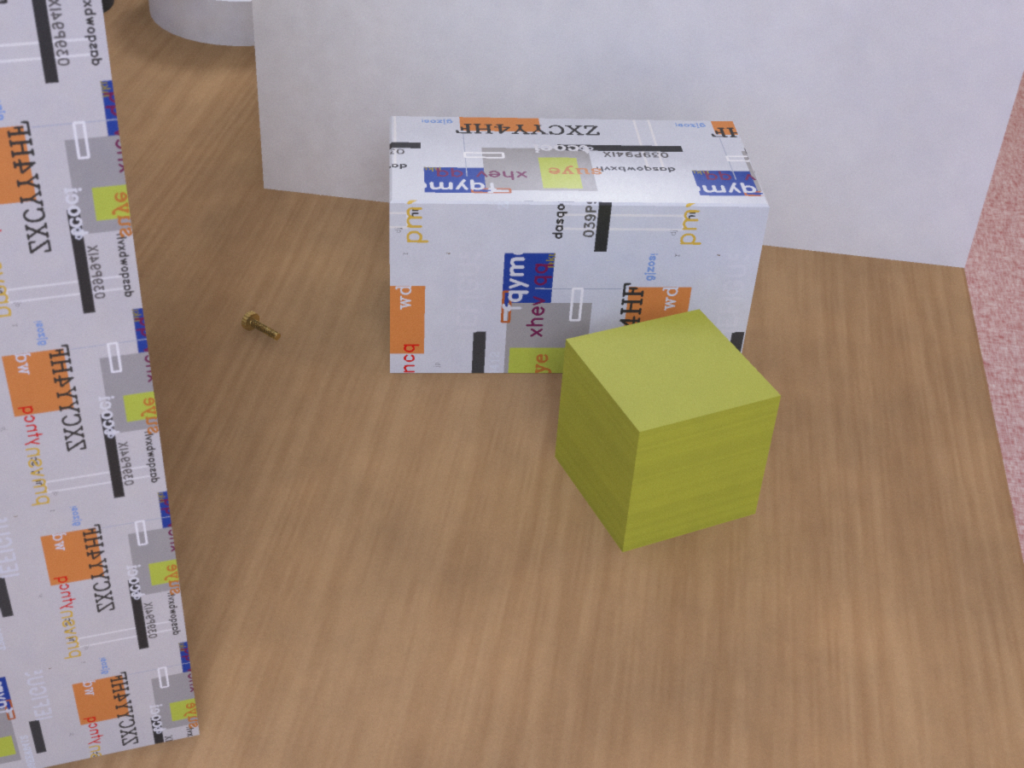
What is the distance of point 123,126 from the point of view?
0.639 meters

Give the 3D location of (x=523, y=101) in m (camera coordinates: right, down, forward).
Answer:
(0.005, -0.114, 0.561)

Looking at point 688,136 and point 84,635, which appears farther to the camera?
point 688,136

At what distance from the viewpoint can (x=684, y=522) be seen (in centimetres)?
44.1

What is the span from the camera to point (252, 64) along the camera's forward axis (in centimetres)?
69.8

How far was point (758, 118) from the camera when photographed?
1.812 feet

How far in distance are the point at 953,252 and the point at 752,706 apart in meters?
0.264

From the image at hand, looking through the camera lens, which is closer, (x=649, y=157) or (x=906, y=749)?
(x=906, y=749)

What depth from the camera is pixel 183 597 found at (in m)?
0.411

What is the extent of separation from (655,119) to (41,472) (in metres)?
0.326

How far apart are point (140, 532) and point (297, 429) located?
0.505ft

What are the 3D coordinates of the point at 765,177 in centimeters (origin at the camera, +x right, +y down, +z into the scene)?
(10.3, -8.5, 56.7)

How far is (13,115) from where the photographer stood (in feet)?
0.833

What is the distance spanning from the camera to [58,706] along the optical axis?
0.349 meters

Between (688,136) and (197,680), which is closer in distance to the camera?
(197,680)

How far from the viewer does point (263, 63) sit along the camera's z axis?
56.6 centimetres

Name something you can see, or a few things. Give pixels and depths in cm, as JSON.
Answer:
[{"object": "bolt", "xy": [254, 322], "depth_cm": 51.5}, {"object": "cube", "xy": [664, 427], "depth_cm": 41.0}]

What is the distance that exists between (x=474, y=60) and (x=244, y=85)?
0.172 metres
